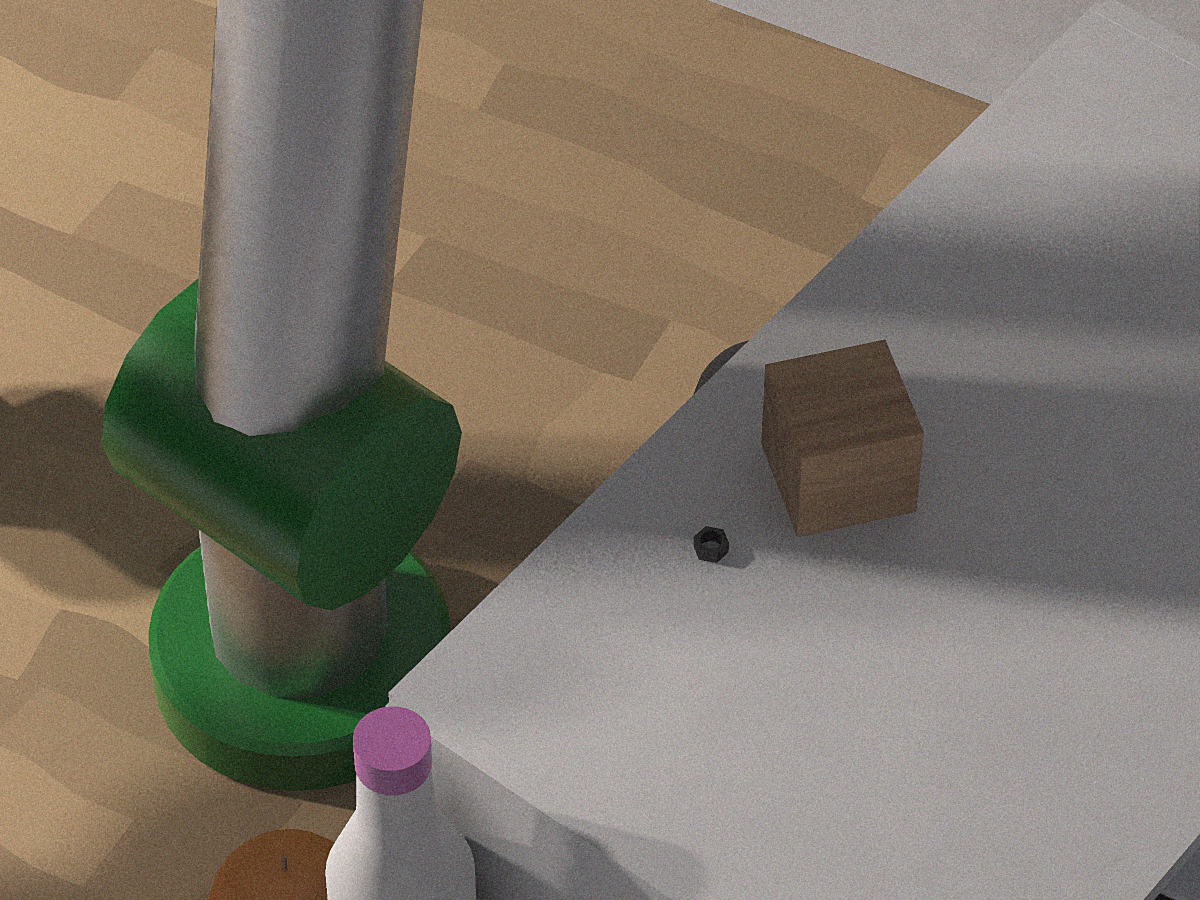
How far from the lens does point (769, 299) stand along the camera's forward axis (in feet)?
6.73

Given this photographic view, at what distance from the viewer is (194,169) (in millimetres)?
2104

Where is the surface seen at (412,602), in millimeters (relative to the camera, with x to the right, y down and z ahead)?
(-85, 69, 1891)

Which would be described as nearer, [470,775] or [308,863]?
[470,775]

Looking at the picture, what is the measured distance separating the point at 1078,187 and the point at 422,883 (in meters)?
0.45

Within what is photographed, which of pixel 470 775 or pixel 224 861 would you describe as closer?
pixel 470 775

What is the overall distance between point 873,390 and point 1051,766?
0.565 feet

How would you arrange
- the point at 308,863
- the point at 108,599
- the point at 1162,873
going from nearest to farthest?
the point at 1162,873
the point at 308,863
the point at 108,599

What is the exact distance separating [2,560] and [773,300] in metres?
0.40

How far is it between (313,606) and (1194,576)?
1.201 ft

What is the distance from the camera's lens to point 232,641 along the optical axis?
1.84 m

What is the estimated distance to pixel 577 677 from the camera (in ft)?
5.51

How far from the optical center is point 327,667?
1.84m

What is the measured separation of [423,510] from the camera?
70.46 inches

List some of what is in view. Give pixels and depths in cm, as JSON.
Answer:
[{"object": "block", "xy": [841, 438], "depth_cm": 169.1}]

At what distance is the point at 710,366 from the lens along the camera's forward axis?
1955mm

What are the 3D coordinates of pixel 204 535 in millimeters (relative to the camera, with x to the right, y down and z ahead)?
(-170, 37, 1799)

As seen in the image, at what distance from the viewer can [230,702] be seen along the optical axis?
1.86 m
